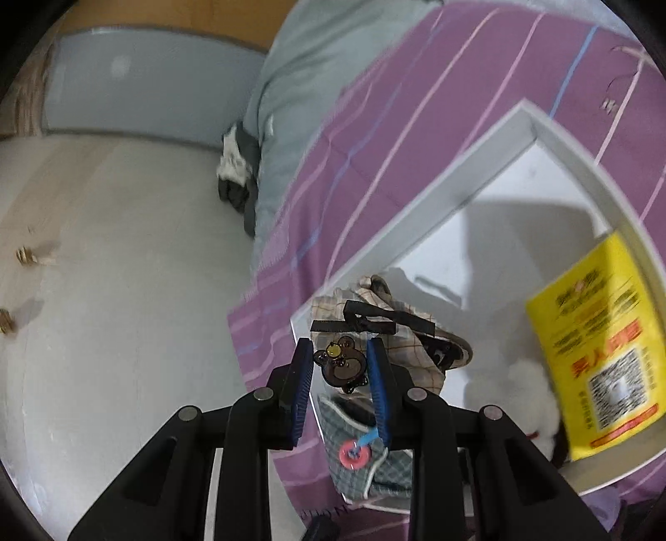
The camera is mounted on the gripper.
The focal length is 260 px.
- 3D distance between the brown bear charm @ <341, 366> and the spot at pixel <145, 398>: 0.448 metres
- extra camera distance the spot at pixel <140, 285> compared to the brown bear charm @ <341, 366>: 0.318 metres
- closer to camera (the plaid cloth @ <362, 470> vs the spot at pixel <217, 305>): The plaid cloth @ <362, 470>
